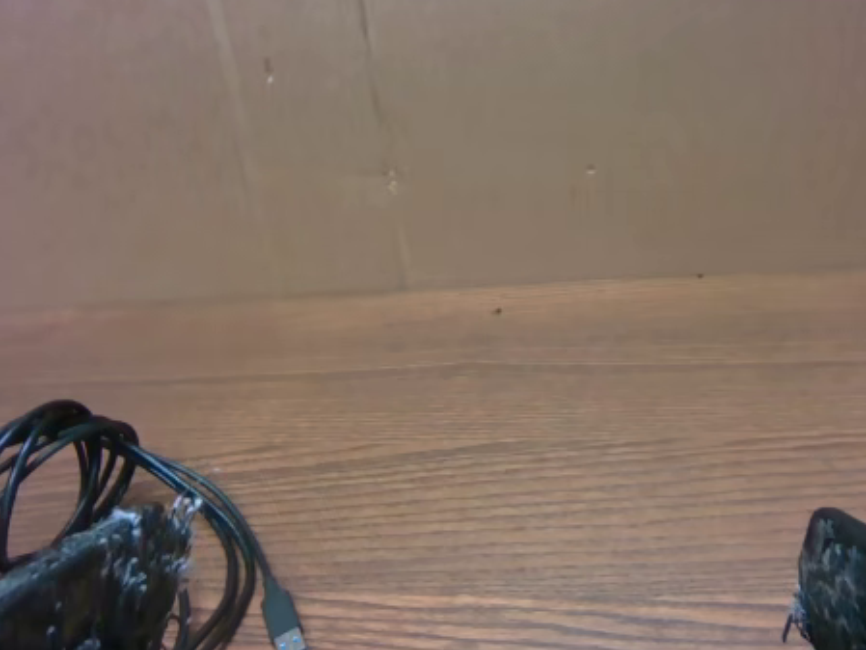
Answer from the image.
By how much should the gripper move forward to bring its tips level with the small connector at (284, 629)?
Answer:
About 13.1 cm.
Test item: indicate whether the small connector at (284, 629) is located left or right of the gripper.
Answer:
Left.
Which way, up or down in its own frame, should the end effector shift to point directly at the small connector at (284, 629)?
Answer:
Down.
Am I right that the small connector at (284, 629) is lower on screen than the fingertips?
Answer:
Yes.
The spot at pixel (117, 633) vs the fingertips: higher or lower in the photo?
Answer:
Lower.
